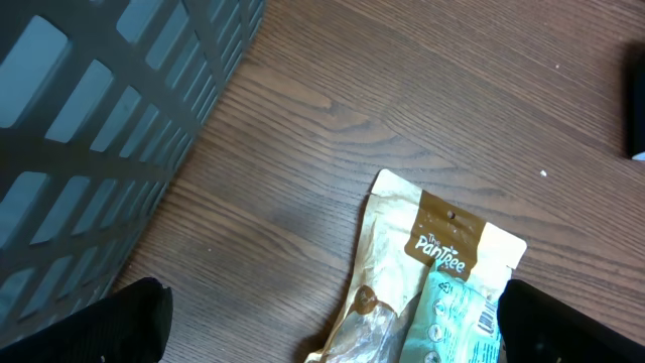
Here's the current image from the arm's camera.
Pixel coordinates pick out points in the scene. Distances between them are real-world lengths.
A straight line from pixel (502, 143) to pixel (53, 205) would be three hundred forty millimetres long.
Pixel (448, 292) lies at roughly two hundred sixty-one millimetres from the camera.
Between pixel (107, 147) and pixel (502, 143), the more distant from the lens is pixel (502, 143).
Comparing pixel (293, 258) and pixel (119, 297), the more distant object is pixel (293, 258).
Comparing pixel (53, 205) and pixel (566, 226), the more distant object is pixel (566, 226).
